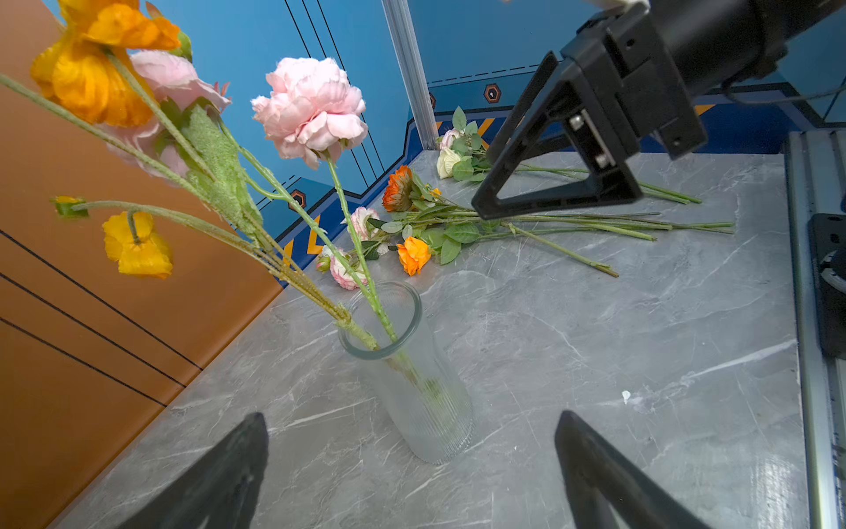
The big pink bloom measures 0.067 m across.
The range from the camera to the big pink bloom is 0.195 m.
